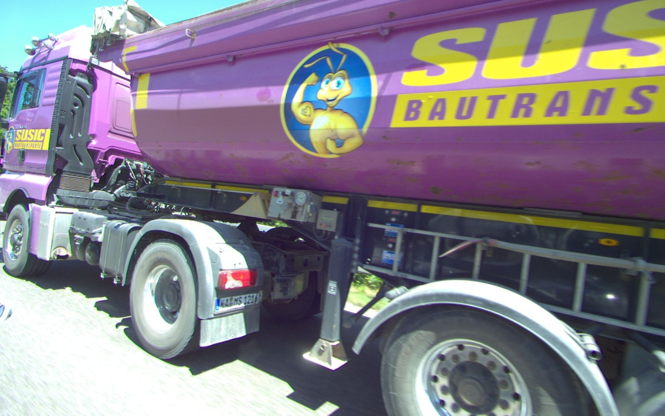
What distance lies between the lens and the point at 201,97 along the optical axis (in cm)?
313

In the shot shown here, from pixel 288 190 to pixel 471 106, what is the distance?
5.81ft

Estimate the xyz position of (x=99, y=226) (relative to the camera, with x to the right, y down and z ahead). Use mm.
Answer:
(-2841, 109, 4134)

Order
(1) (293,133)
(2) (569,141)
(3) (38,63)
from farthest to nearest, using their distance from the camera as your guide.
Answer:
(3) (38,63) → (1) (293,133) → (2) (569,141)

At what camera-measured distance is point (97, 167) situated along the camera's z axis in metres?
4.33

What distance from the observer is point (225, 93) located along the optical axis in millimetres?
2954

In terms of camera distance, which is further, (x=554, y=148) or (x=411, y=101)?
(x=411, y=101)

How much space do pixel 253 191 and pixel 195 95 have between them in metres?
0.99

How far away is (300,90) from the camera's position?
100 inches

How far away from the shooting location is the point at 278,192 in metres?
3.25

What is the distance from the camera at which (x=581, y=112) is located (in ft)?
5.61

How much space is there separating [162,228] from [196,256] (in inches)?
46.4

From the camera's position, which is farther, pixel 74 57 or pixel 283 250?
pixel 74 57

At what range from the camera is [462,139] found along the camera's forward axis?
203cm

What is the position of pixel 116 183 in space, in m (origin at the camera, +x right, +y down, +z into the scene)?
(-2.88, -0.43, 4.52)

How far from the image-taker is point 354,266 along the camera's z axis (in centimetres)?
326

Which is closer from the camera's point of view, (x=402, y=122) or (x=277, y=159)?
(x=402, y=122)

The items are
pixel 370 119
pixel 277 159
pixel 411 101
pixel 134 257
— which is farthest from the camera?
pixel 134 257

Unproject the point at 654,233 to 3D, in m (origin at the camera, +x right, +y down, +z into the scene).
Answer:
(1.72, 0.08, 1.84)

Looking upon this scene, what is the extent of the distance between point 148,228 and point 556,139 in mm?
3906

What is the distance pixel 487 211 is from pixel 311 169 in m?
1.38

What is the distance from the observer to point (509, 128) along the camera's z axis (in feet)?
6.19

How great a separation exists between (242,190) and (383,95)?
6.19ft
